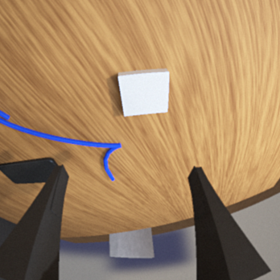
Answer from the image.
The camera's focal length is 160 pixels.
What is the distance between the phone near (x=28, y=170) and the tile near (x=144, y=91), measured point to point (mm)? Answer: 241 mm
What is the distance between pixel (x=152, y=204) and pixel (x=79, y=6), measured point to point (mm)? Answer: 434 mm
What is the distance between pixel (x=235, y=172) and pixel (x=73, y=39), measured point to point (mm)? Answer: 398 mm
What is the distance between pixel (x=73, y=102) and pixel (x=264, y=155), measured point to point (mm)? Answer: 394 mm
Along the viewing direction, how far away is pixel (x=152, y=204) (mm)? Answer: 412 mm
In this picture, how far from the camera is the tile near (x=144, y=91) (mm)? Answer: 163 mm
